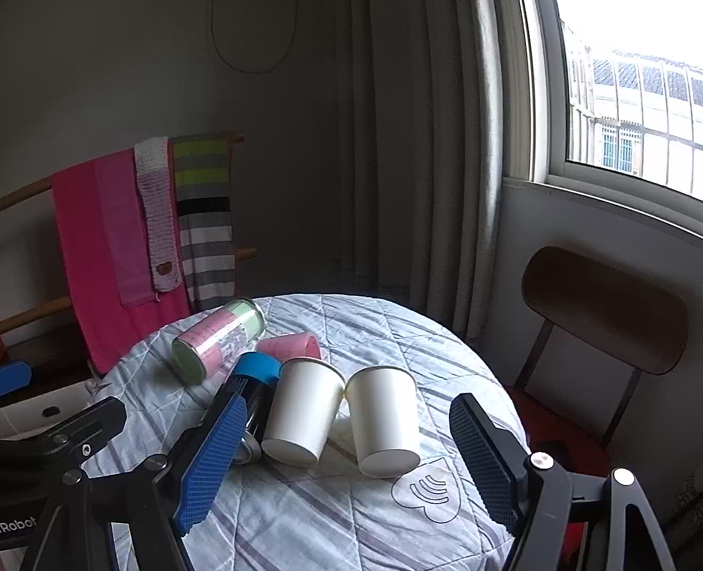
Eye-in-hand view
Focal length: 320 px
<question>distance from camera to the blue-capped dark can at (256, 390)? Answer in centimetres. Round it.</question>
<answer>29 centimetres</answer>
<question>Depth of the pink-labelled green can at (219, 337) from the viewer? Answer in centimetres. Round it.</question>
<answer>38 centimetres</answer>
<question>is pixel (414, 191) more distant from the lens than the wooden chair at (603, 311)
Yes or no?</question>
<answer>yes</answer>
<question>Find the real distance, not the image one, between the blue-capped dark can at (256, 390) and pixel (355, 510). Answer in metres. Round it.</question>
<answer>0.15 metres</answer>
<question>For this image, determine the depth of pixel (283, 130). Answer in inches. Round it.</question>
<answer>55 inches</answer>
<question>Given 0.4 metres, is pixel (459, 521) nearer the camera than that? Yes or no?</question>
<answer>yes</answer>
